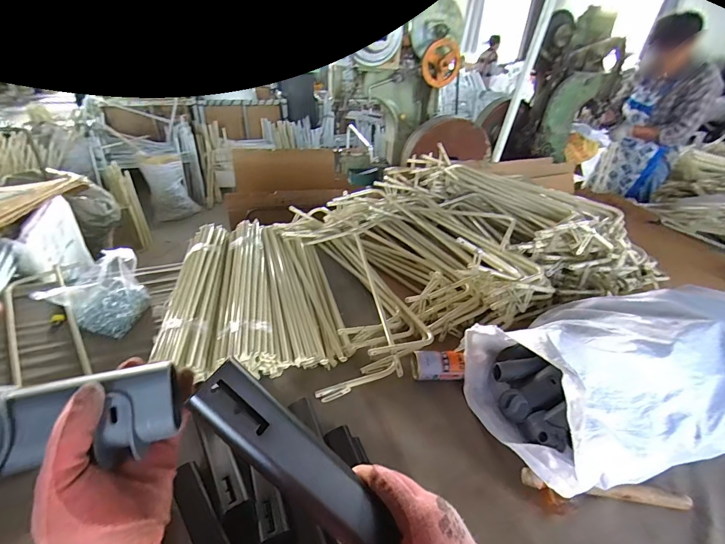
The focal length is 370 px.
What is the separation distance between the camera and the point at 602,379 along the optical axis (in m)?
0.63

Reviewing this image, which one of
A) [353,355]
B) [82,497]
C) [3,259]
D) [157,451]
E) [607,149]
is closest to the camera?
[82,497]

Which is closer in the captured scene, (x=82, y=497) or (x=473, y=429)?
(x=82, y=497)

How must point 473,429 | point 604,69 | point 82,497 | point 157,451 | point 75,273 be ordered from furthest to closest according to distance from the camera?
point 604,69 → point 75,273 → point 473,429 → point 157,451 → point 82,497

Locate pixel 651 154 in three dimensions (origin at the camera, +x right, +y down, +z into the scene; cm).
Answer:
(172.0, -69.8, 219.1)

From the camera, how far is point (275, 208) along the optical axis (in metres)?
2.27

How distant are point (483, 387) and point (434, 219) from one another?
2.284ft

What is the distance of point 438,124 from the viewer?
5.069 feet

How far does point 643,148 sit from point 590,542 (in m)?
2.38

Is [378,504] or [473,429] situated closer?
[378,504]

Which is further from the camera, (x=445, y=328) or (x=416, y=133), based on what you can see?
(x=416, y=133)

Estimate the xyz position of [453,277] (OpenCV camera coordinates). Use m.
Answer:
(0.269, 0.017, 1.088)

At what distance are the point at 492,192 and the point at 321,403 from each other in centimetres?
104.9

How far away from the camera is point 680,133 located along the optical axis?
212.7 cm

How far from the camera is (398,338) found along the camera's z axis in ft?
3.22

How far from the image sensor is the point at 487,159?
5.615ft

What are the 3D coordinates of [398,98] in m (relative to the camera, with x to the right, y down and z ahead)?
(0.160, -0.783, 1.664)

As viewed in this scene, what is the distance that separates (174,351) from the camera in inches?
32.41

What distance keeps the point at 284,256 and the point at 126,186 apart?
1.78 meters

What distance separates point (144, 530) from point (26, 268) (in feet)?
4.70

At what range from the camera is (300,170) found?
263.9 centimetres

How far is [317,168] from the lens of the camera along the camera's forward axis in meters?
2.66

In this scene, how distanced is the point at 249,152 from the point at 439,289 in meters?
1.96
